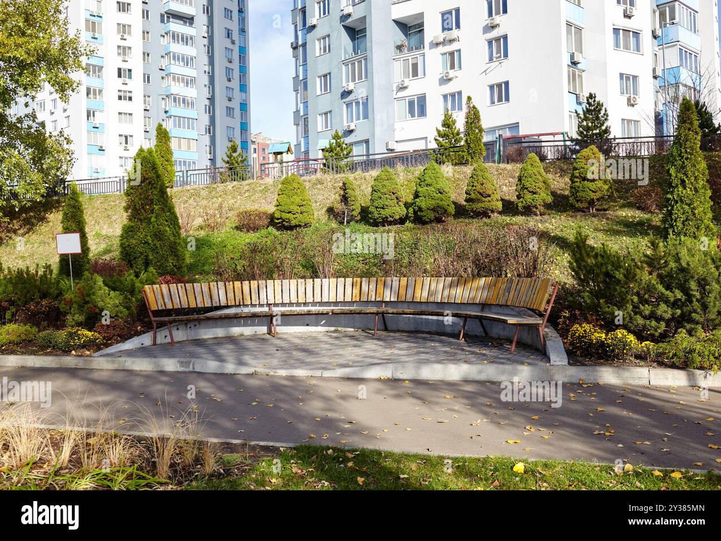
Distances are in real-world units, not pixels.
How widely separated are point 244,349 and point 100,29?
60.1 m

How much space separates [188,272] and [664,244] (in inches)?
493

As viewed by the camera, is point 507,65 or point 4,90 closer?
point 4,90

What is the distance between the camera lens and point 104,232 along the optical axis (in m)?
29.7

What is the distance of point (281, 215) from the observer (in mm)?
23998

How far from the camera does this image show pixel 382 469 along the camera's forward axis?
15.1ft

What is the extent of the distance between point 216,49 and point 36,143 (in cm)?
4750

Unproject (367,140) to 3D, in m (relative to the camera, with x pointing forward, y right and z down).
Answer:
(43.03, 0.53, -9.33)

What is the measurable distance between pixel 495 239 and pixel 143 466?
33.8 feet

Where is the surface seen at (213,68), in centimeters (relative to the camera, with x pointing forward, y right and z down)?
(7076, -1733, -2385)

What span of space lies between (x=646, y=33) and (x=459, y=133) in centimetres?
1546

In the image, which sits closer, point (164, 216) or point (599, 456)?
point (599, 456)

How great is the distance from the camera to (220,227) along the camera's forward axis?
25.9 metres

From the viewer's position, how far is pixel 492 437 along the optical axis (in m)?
5.54

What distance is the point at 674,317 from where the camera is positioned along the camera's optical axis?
840 centimetres

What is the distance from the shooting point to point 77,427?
5.65 meters

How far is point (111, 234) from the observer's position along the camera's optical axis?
95.7 ft

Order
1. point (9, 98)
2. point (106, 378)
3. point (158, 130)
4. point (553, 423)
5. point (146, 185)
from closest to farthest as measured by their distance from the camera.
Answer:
1. point (553, 423)
2. point (106, 378)
3. point (146, 185)
4. point (9, 98)
5. point (158, 130)

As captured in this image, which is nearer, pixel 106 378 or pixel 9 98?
pixel 106 378

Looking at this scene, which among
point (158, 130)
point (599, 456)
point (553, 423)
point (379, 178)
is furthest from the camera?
point (158, 130)

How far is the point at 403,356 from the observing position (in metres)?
9.46

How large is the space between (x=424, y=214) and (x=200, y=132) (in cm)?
5400

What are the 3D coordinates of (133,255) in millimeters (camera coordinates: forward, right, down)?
(13780, -5204, -340)
